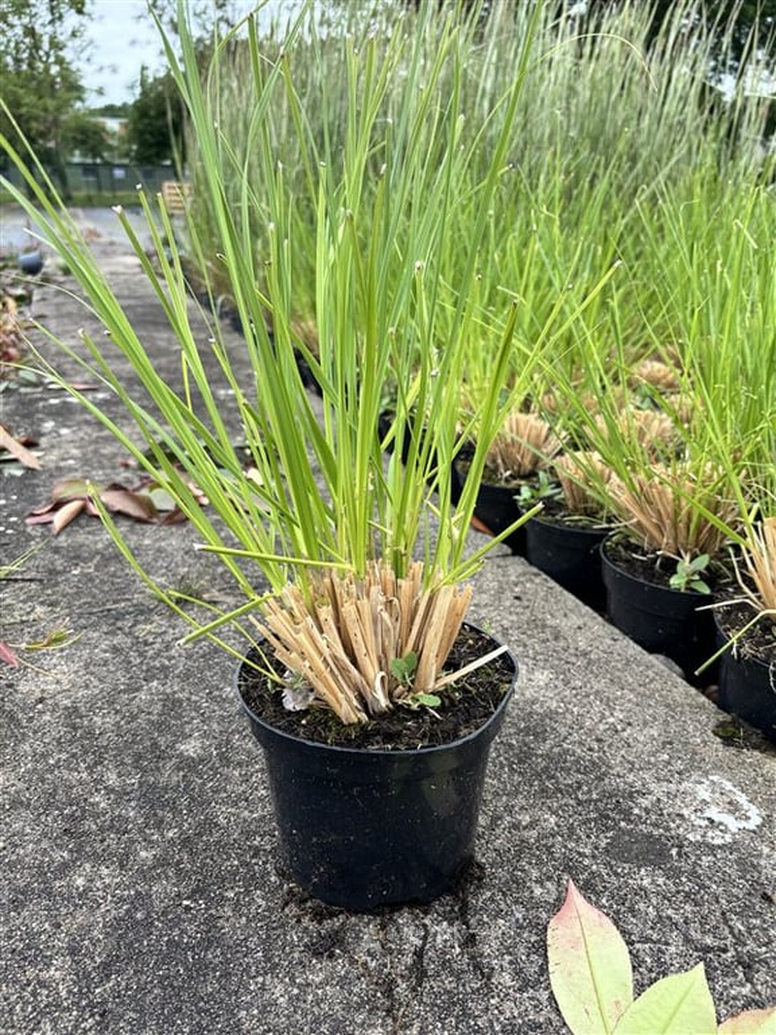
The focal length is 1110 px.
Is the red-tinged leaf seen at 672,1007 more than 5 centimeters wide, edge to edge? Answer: no
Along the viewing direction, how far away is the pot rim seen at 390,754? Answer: about 73.9 centimeters
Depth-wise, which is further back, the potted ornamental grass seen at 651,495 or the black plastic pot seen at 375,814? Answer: the potted ornamental grass
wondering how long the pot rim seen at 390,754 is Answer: about 18.0 centimeters
